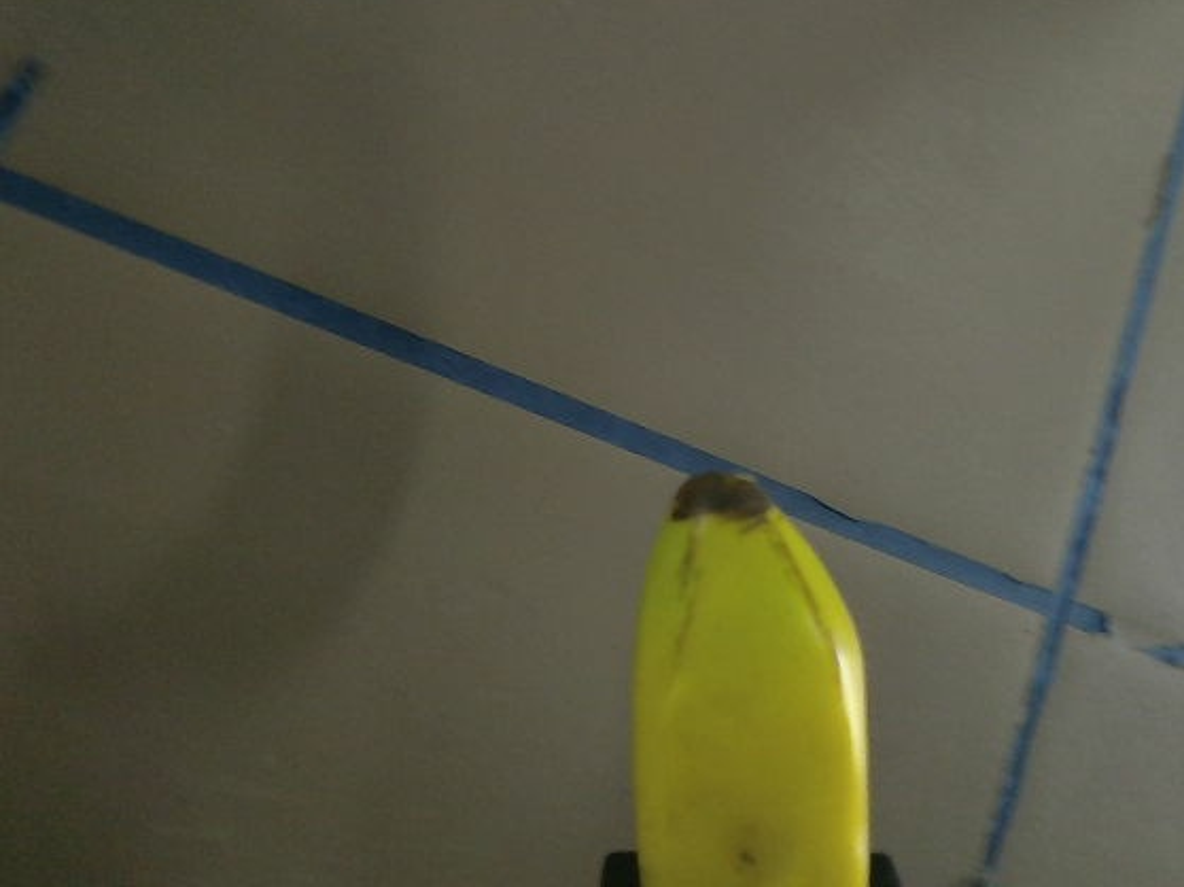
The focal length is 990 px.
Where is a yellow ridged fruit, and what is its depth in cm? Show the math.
Pixel: (747, 686)
Endpoints: (635, 680), (862, 680)
Span in pixels = 862 - 635 = 227 px
Physical span: about 3.2 cm
Depth = focal length * physical span / span in pixels = 990 * 3.2 / 227 = 14.0 cm
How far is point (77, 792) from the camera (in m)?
0.297
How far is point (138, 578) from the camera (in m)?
0.305
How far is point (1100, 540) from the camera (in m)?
0.371
